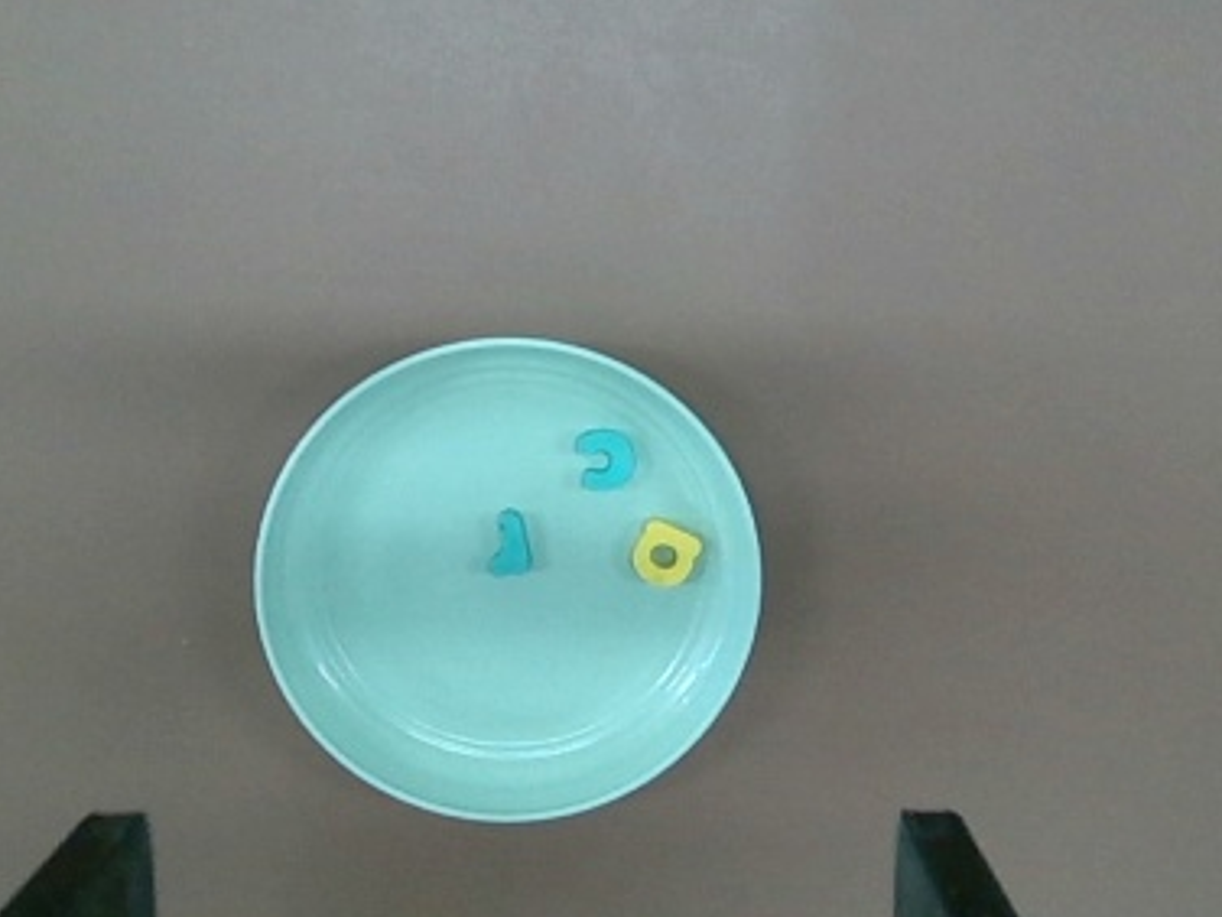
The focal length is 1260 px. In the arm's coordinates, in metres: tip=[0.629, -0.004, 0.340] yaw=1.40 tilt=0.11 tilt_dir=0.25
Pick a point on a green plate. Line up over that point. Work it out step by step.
Green plate: at (492, 697)
Spot straight below the gripper: (544, 366)
Error right in the picture ≈ -0.025 m
Error up in the picture ≈ -0.138 m
Picture right, in the arm's axes = (cos(yaw), sin(yaw)) = (cos(1.40), sin(1.40)) = (0.170, 0.985)
Picture up, in the arm's axes = (-sin(yaw), cos(yaw)) = (-0.985, 0.170)
Move = error right × picture right + error up × picture up = -0.025 × (0.170, 0.985) + (-0.138) × (-0.985, 0.170) = (0.132, -0.048) m
Target = tip + move = (0.629, -0.004) + (0.132, -0.048) = (0.761, -0.052) m
Length of the move = √(0.132² + (-0.048)²) = 0.140 m
Already lined up (within 0.02 m)? 0.140 ≥ 0.02, so no
